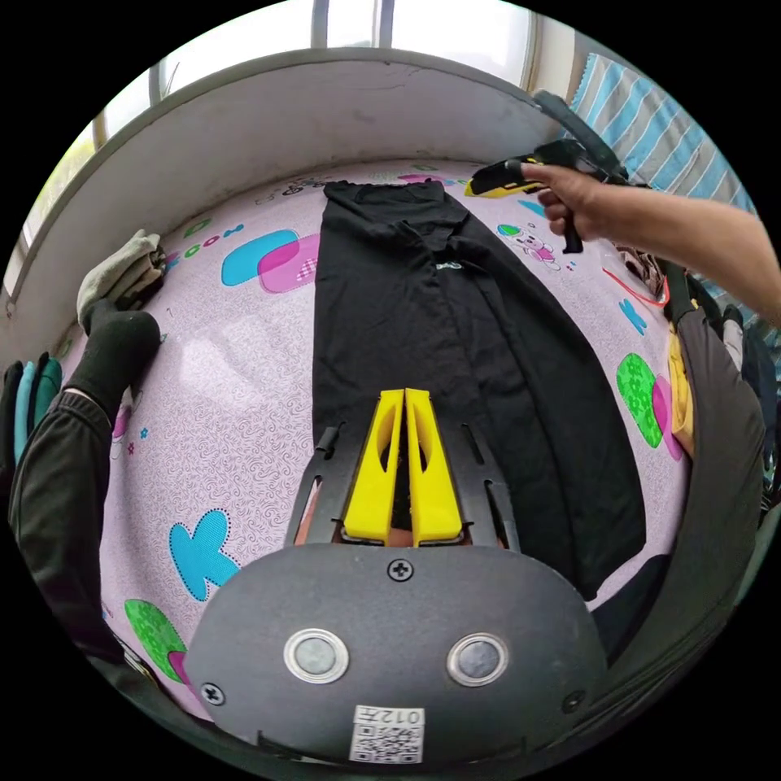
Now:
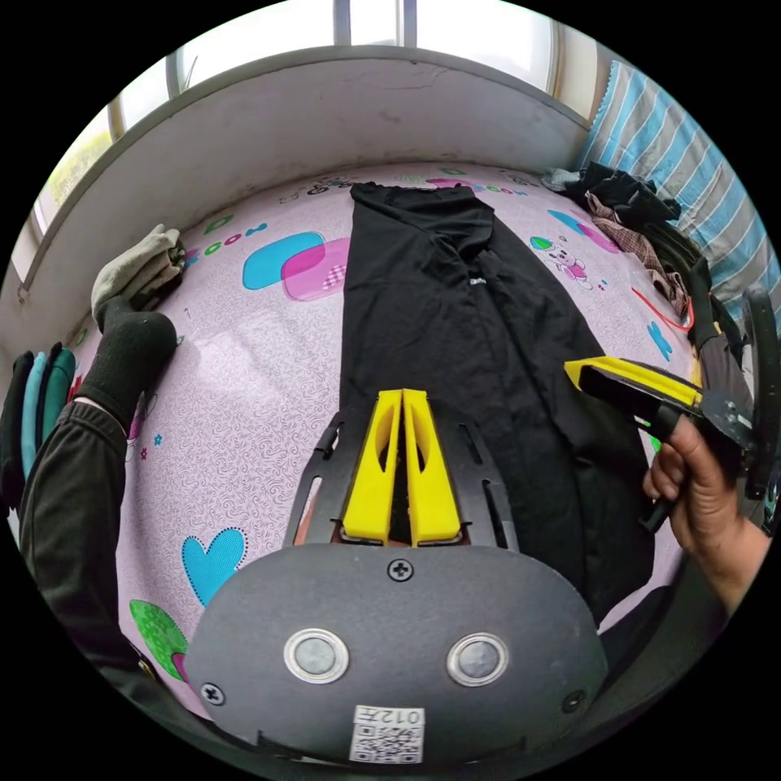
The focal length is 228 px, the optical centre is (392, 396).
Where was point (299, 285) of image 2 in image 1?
[275, 278]
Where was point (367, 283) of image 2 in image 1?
[337, 273]
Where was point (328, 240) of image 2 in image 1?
[302, 236]
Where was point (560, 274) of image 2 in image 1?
[527, 257]
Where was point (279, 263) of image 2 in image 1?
[256, 260]
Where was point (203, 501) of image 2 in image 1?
[188, 486]
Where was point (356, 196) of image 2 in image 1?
[329, 194]
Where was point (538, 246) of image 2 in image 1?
[505, 232]
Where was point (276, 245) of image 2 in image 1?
[253, 244]
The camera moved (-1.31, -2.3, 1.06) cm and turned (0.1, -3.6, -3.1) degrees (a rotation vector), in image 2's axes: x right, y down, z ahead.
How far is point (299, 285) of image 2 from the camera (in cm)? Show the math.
Match in image 1: (275, 278)
Lens distortion: too large to triangulate
Depth ≈ 26.3 cm
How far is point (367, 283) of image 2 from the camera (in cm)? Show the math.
Match in image 1: (337, 273)
Lens distortion: too large to triangulate
Depth ≈ 24.9 cm
